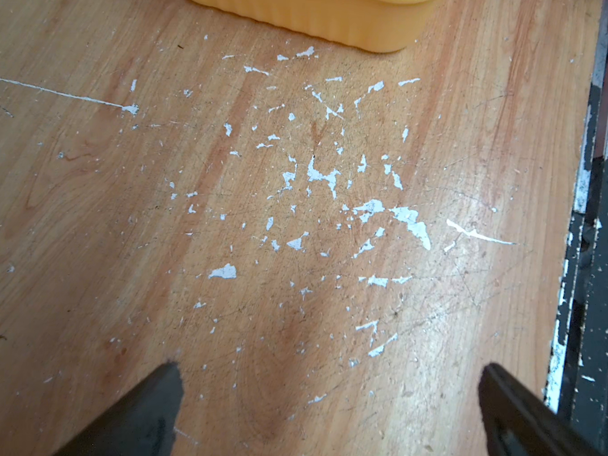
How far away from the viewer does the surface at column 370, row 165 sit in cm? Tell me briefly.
Maybe 22.5 centimeters.

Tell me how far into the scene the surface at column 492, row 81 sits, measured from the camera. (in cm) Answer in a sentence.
It's roughly 23.5 centimeters from the lens.

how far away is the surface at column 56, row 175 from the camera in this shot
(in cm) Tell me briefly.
Close to 23.2 centimeters.

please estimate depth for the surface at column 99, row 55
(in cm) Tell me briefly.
Maybe 24.8 centimeters.

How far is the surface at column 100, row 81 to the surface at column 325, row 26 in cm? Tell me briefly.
About 18.2 centimeters apart.

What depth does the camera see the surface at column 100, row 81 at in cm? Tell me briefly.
24.4 centimeters or so.

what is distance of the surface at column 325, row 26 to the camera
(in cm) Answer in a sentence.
It's roughly 22.6 centimeters from the lens.

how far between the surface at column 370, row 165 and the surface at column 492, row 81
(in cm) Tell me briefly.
12.8 centimeters

